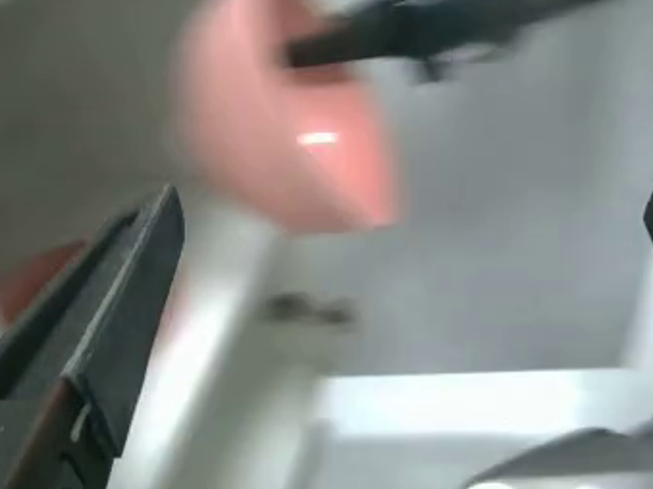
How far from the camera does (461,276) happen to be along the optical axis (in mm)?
684

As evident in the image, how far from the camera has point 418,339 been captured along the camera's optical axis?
756 mm

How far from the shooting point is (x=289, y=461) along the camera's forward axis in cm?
70.7

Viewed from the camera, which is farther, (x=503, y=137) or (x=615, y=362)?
(x=615, y=362)

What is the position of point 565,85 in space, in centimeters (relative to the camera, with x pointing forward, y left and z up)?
(52.9, -20.5, 13.6)

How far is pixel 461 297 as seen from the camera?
2.307ft

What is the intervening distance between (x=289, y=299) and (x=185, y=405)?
0.999 ft

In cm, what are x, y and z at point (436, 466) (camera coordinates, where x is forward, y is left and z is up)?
(82.7, -14.4, -29.2)

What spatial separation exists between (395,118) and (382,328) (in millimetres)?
278

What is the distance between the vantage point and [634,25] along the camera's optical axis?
48.8 cm

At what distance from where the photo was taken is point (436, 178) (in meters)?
0.605

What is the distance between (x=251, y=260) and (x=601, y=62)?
1.116 ft

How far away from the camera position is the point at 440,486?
80.3cm

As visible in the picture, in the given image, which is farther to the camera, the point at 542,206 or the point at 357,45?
the point at 542,206

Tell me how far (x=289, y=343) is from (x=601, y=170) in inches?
16.34

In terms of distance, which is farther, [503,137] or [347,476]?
[347,476]

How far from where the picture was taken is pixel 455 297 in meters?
0.704

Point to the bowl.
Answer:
(287, 122)
